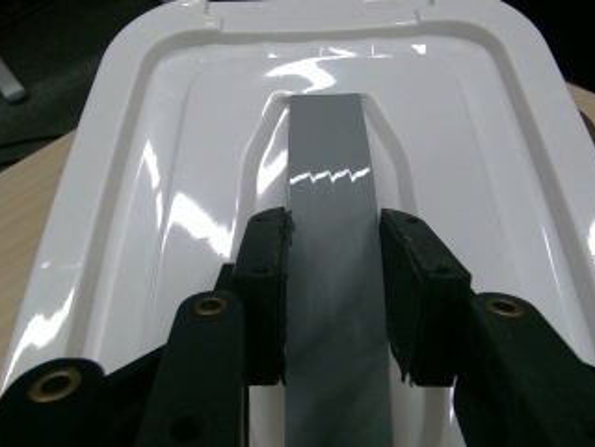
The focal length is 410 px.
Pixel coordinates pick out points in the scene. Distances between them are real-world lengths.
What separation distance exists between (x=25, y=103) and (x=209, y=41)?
1.652 metres

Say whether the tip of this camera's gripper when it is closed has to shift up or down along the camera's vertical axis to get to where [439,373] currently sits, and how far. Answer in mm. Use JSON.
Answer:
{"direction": "down", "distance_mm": 21}

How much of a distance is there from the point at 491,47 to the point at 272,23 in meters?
0.087

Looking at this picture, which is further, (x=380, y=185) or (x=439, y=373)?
(x=380, y=185)

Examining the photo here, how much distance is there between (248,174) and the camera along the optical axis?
12.1 centimetres

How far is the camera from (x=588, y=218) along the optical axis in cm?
11.1

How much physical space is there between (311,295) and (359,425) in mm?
29

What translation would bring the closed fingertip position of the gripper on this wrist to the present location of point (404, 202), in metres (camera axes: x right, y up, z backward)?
(0.021, 0.014, -0.003)

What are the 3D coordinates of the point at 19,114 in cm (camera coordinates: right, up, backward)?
(-98.5, 38.6, -142.4)

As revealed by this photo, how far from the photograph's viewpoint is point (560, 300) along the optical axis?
0.102 metres

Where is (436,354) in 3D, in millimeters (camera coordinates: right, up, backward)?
(26, -24, -75)

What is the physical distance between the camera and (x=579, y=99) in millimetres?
439

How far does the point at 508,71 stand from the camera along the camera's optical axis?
14.7cm

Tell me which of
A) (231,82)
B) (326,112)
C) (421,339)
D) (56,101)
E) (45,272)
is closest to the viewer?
(421,339)

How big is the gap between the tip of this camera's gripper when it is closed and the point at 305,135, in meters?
0.034

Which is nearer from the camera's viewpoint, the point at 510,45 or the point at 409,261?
the point at 409,261

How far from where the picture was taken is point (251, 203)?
11.5 centimetres

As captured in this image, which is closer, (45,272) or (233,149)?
(45,272)

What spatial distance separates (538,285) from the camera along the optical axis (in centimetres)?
10.4

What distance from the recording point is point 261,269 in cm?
7.5

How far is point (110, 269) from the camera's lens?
0.106 meters

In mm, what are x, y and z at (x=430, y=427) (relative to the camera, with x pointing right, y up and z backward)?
(30, -46, -90)

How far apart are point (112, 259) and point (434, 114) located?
110 mm

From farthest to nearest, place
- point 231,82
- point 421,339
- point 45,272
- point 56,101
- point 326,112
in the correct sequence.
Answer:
point 56,101 > point 231,82 > point 326,112 > point 45,272 > point 421,339

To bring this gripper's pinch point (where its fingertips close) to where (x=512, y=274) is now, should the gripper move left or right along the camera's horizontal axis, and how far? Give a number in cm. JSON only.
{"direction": "right", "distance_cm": 4.6}

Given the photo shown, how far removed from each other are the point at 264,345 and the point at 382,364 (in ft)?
0.093

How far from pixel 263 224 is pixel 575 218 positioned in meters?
0.086
